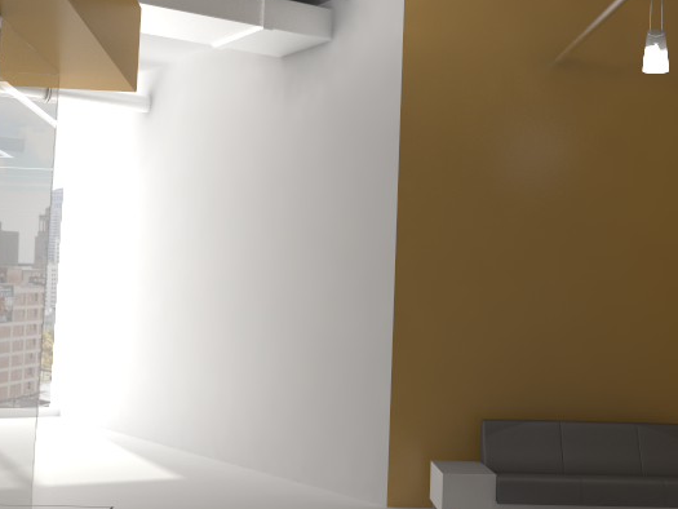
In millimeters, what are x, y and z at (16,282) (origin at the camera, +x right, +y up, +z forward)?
(-2134, -179, 7732)

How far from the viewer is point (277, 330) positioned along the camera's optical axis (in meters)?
11.2

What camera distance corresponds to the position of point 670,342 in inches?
379

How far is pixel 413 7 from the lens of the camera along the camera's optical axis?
9.70 m

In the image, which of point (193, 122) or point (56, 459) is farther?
point (193, 122)

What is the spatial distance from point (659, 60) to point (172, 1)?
433 centimetres

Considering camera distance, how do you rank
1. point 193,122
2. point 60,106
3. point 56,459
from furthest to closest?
point 60,106 → point 193,122 → point 56,459

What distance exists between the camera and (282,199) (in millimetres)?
11293

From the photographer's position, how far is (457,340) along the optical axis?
31.4ft

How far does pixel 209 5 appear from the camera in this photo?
32.8 feet

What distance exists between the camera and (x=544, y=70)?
9715 millimetres

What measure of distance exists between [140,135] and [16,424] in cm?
707

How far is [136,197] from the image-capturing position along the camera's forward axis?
14473 millimetres

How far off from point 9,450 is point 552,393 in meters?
4.34

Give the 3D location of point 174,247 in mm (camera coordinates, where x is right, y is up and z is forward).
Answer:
(-1891, 88, 13383)

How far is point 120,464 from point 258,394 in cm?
154

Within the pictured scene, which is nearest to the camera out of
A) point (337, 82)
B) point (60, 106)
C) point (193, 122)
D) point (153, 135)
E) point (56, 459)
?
point (337, 82)

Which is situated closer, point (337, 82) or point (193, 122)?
point (337, 82)

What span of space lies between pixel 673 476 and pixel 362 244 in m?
3.22

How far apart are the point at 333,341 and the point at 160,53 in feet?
15.8

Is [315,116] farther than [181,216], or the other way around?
[181,216]

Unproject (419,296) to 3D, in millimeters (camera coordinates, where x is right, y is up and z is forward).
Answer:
(672, -349, 9579)

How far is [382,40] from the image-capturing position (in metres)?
9.94
